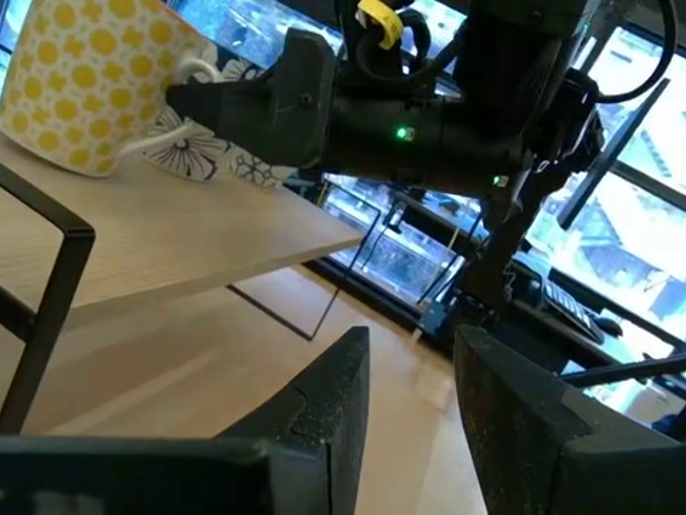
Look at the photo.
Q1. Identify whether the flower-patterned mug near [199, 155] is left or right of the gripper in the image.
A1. Left

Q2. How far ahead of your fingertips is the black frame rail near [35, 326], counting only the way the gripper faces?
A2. 4 centimetres

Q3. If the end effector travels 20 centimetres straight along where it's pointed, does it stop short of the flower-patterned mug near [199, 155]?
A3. Yep

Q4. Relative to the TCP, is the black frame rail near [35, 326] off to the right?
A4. Nope

